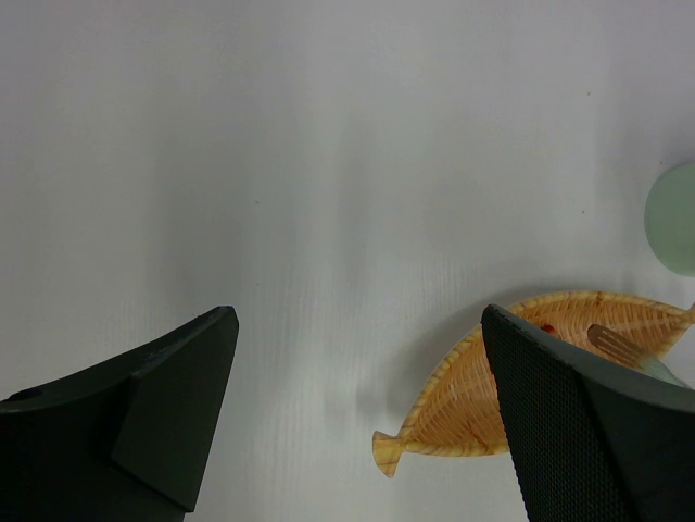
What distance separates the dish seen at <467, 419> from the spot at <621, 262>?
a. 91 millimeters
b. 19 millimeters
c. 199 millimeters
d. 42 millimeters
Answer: c. 199 millimeters
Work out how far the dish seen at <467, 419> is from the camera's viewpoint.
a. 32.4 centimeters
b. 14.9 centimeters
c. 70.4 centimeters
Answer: a. 32.4 centimeters
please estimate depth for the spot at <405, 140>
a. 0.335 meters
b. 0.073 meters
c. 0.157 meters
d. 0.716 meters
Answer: a. 0.335 meters
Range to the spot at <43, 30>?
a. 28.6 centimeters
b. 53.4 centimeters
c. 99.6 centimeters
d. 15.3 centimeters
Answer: a. 28.6 centimeters
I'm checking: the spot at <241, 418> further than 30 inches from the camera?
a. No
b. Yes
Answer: a. No
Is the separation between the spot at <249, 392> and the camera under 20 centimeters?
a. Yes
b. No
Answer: b. No
